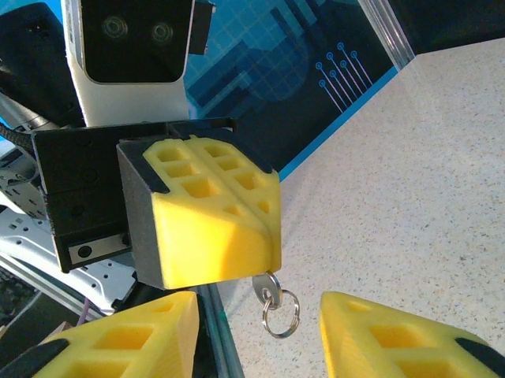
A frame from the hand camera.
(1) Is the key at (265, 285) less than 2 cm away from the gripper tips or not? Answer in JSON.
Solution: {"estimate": true}
